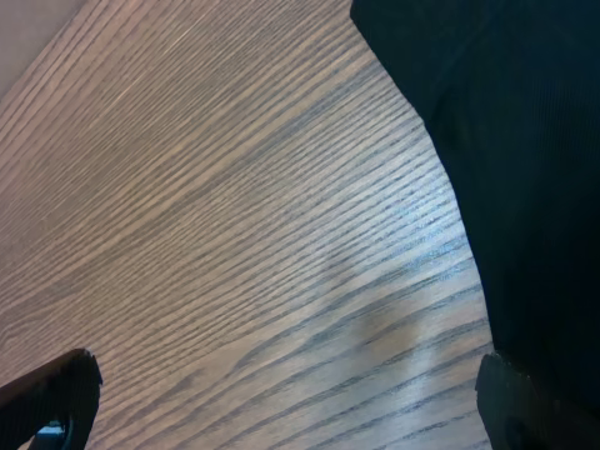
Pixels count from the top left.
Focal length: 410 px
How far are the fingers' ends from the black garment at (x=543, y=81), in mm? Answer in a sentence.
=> The black garment is located 133 mm from the end effector's fingertips.
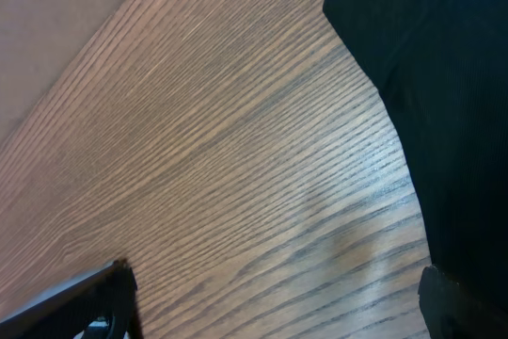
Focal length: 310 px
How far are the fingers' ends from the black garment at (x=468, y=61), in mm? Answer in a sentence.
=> The black garment is located 135 mm from the end effector's fingertips.
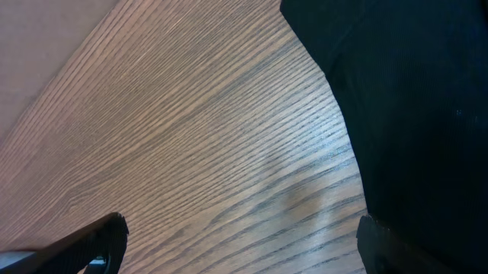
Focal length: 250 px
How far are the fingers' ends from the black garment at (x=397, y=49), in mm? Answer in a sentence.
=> The black garment is located 132 mm from the end effector's fingertips.
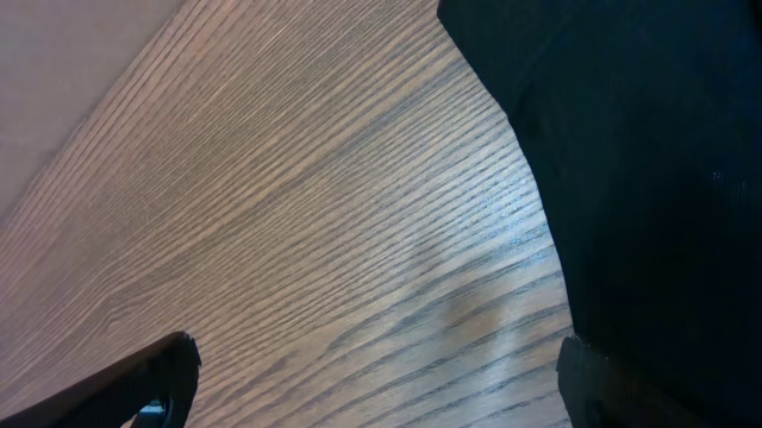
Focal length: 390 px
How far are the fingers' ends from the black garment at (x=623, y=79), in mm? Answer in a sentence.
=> The black garment is located 129 mm from the end effector's fingertips.
